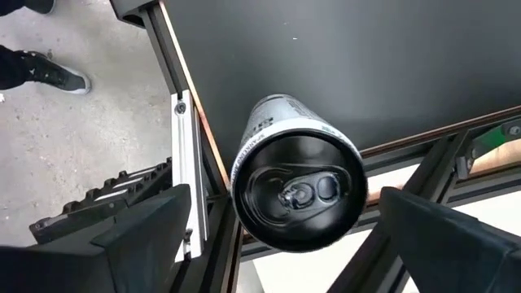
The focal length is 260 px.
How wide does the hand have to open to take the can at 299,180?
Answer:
To fit around the can at 299,180, the fingers should spread 5.8 cm.
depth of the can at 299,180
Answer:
In camera coordinates, the can at 299,180 has a depth of 10.7 cm.
